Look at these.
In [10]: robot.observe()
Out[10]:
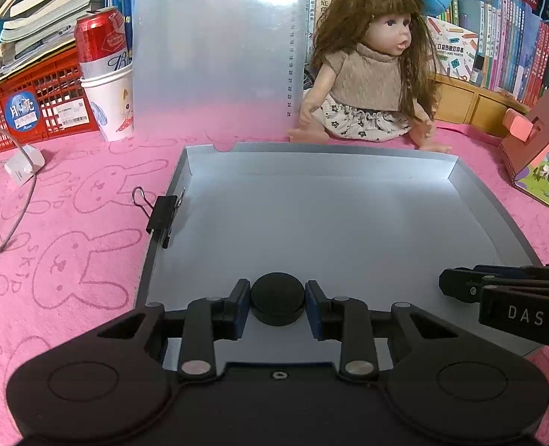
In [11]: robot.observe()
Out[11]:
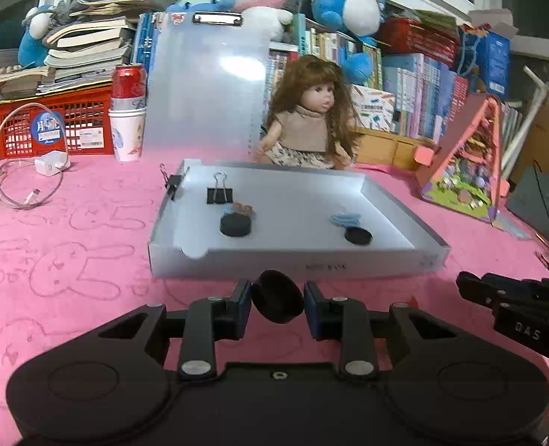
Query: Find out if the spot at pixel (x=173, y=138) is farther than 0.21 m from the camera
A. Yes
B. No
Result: A
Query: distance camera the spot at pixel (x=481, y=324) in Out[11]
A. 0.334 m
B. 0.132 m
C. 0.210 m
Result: C
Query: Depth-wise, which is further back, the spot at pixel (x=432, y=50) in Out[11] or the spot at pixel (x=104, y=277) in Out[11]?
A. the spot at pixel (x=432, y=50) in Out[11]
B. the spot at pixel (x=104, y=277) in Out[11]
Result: A
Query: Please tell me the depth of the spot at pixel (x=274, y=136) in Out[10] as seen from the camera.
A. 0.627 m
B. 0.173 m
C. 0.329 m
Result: C
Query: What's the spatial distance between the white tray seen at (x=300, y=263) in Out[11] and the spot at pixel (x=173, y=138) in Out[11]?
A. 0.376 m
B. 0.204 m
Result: A
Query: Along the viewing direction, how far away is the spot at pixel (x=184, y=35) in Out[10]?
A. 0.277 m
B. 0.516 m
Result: A
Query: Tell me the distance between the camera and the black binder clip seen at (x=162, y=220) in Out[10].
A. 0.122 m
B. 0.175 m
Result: B
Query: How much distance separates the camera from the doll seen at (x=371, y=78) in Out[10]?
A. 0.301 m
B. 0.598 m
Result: A
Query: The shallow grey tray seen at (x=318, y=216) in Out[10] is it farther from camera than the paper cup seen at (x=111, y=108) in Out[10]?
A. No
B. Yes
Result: A
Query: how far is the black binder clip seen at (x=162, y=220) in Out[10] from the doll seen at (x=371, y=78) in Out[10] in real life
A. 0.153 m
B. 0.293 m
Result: B
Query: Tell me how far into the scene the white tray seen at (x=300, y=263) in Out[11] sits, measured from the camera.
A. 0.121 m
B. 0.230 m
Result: B
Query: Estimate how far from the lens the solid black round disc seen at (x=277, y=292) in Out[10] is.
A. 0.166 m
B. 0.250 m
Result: A
